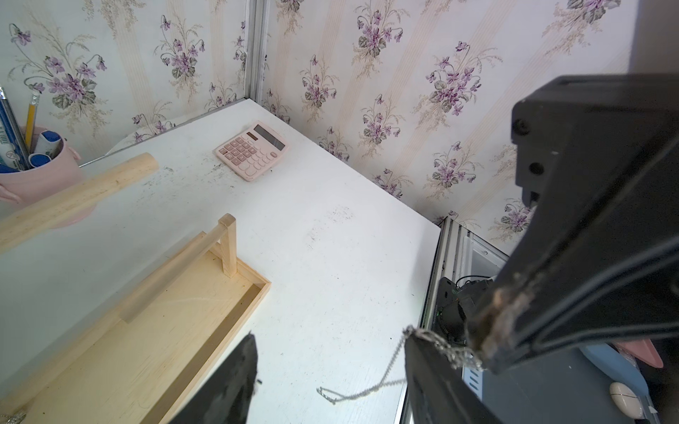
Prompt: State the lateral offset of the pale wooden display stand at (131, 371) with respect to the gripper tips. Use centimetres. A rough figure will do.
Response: 27 cm to the left.

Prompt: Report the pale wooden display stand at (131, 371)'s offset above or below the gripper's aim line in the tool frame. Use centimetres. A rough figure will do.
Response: 23 cm down.

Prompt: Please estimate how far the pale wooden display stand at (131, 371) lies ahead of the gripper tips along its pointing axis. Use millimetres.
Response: 125 mm.

